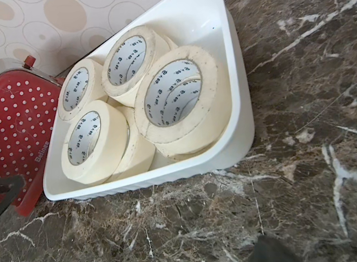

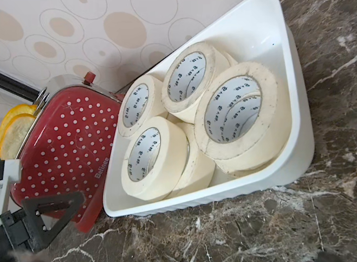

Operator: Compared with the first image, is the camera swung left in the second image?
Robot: yes
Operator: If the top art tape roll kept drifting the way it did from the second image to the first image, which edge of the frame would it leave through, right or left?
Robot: left
